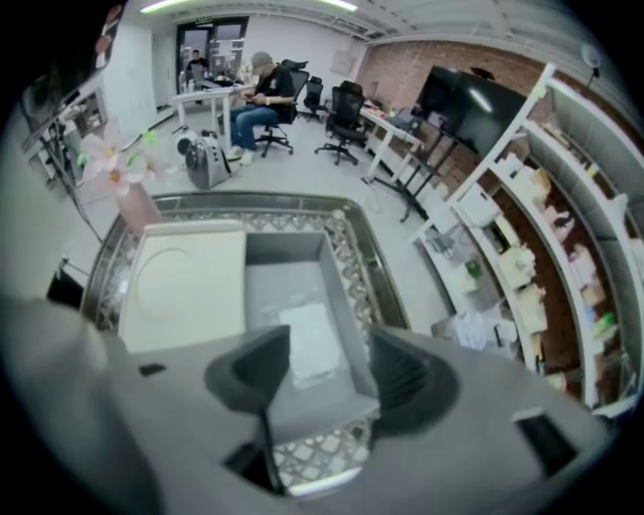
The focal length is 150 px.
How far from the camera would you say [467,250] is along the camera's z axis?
52.41 inches

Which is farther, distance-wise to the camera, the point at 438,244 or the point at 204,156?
the point at 438,244

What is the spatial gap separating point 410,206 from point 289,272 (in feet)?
6.521

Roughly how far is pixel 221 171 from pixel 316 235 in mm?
1469

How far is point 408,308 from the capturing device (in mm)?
1081

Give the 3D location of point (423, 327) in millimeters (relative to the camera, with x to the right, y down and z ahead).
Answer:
(778, 599, 1018)

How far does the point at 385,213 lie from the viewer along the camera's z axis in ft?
5.590

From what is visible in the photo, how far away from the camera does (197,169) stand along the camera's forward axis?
982 millimetres

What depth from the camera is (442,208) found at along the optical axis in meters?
1.127

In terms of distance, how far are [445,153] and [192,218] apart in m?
2.132

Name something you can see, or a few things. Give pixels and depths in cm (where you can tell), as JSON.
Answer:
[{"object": "open box", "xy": [271, 278], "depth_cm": 21.7}, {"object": "pink flower", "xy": [110, 162]}, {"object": "white lid", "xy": [185, 286]}]

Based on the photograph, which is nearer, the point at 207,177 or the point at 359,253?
the point at 359,253

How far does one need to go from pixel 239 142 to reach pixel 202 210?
1.780 metres

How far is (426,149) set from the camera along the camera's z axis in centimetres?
170.4

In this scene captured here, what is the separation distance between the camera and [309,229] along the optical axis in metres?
0.316

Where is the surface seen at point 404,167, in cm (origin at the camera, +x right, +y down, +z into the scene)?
(125.9, -137.4, 209.4)

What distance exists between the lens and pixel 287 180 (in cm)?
150.3

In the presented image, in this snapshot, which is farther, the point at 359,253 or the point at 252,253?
the point at 359,253
